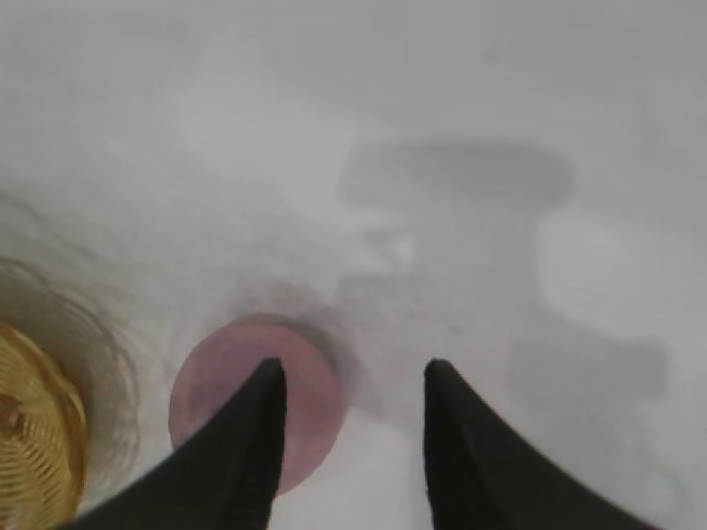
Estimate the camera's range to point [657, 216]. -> Point [657, 216] sits about 20.5 cm away.
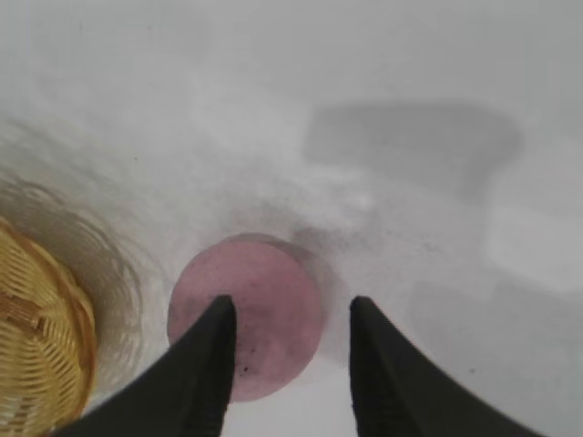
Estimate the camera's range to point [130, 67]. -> Point [130, 67] sits about 21.9 cm away.
